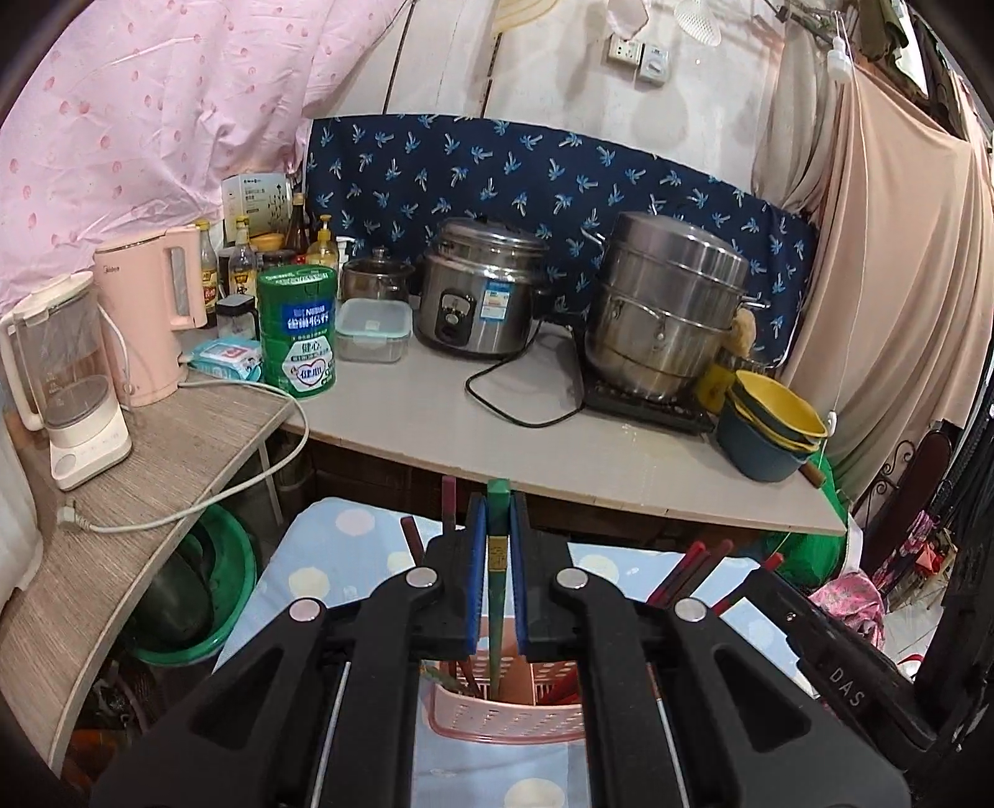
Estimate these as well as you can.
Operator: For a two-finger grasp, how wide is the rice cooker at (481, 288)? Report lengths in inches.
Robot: 8.7
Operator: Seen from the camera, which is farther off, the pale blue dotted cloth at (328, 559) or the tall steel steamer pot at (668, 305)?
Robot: tall steel steamer pot
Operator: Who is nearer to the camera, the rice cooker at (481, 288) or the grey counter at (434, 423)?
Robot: grey counter
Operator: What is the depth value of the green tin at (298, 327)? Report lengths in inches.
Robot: 18.8
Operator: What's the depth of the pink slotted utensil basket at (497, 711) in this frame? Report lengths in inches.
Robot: 7.0
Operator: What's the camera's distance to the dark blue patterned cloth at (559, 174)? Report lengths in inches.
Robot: 31.1
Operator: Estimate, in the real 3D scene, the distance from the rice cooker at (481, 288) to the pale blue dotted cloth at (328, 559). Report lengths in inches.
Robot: 20.2
